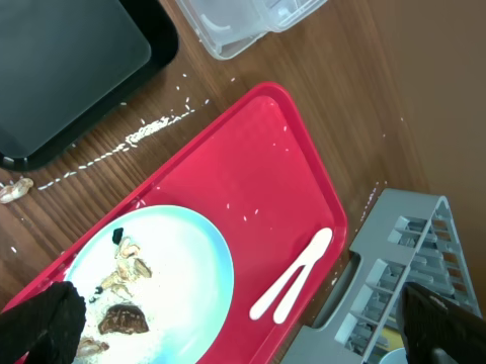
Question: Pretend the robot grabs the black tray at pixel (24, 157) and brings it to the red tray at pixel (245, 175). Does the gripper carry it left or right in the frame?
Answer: right

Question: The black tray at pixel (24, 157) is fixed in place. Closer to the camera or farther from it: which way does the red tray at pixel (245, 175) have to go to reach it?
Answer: closer

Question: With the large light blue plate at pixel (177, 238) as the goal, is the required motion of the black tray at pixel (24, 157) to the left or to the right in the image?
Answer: right

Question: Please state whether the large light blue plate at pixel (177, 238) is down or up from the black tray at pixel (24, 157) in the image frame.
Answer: down

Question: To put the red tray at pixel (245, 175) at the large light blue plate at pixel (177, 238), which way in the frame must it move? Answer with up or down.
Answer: down

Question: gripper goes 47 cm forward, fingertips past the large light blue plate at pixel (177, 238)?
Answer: yes

